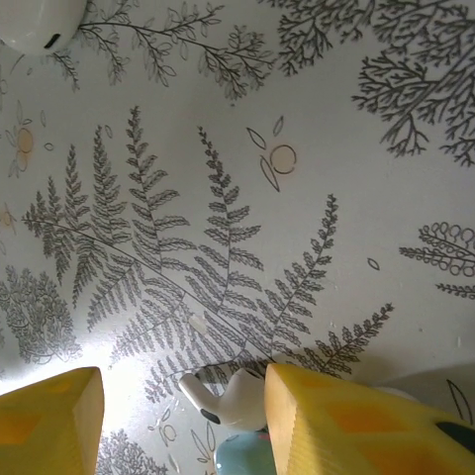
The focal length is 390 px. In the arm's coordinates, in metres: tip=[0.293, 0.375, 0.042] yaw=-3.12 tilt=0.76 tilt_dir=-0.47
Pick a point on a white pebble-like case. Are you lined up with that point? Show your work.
White pebble-like case: pixel (35, 20)
Going straight down, the gripper lands at: (244, 348)
Gap right in the picture ≈ -0.069 m
Gap up in the picture ≈ 0.106 m
Picture right, in the arm's axes = (cos(yaw), sin(yaw)) = (cos(-3.12), sin(-3.12)) = (-1.000, -0.022)
Picture up, in the arm's axes = (-sin(yaw), cos(yaw)) = (0.022, -1.000)
Move = gap right × picture right + gap up × picture up = -0.069 × (-1.000, -0.022) + 0.106 × (0.022, -1.000) = (0.071, -0.104) m
Target = tip + move = (0.293, 0.375) + (0.071, -0.104) = (0.364, 0.271) m
Length of the move = √(0.071² + (-0.104)²) = 0.126 m
Lined up (within 0.02 m)? 0.126 ≥ 0.02, so no
